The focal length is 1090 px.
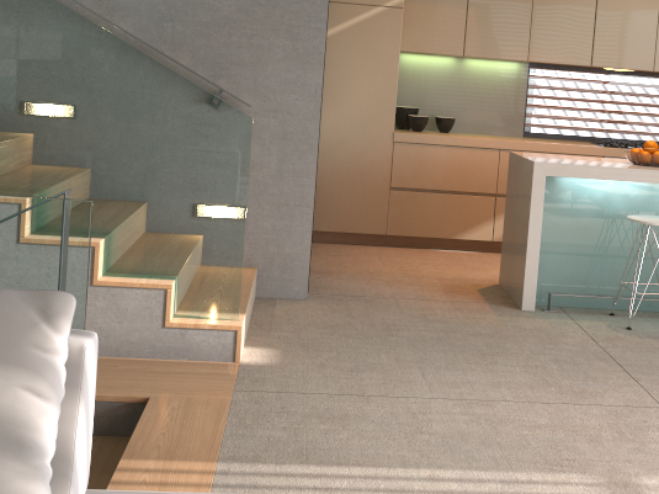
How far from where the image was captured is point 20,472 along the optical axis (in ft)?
7.38

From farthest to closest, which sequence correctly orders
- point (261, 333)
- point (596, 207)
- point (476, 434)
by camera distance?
point (596, 207) → point (261, 333) → point (476, 434)

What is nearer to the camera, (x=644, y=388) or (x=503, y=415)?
(x=503, y=415)

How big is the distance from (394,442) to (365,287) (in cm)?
284

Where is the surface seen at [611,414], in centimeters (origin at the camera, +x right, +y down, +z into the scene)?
(119, 71, 460)

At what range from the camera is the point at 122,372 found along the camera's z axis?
485 centimetres

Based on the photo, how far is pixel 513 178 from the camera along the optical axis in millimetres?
7006

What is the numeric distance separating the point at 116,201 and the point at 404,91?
4336 mm

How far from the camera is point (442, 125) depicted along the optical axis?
28.8 feet

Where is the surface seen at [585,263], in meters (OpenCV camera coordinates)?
(1.58, 0.10, 6.66)

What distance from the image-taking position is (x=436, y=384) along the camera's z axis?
4.90 metres

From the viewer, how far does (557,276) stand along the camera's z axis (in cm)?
667

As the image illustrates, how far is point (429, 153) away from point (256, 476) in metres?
4.99

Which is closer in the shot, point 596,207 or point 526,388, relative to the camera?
point 526,388

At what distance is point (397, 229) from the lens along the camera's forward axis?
851 cm

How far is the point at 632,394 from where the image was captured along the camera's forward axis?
4.91m

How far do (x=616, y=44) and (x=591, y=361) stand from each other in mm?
3912

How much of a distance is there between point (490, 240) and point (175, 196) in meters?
4.00

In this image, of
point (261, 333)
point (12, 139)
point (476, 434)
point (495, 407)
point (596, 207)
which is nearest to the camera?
point (476, 434)

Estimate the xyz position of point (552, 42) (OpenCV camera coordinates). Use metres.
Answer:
(1.78, -1.63, 8.51)

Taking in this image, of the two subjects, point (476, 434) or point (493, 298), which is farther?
point (493, 298)

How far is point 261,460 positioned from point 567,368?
196cm

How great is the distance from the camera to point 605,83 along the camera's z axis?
9110 millimetres
